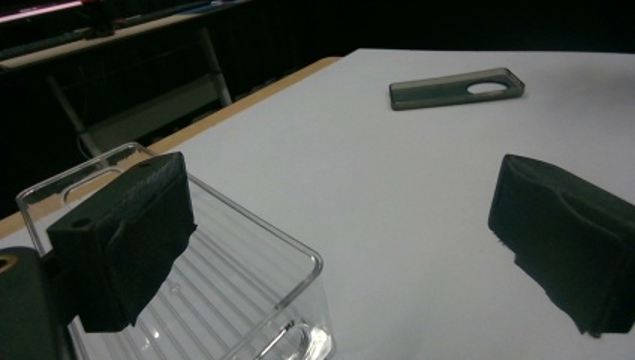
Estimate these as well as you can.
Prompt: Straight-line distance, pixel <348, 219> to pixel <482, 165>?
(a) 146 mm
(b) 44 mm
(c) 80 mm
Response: (a) 146 mm

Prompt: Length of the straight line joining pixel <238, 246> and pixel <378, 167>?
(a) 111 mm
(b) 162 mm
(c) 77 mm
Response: (b) 162 mm

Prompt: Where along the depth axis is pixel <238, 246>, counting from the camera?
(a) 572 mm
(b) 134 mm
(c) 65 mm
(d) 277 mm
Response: (d) 277 mm

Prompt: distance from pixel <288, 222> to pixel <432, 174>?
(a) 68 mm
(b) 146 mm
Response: (b) 146 mm

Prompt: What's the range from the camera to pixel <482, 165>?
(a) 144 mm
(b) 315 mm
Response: (b) 315 mm

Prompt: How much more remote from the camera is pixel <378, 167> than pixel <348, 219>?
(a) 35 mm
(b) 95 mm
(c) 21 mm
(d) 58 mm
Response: (d) 58 mm

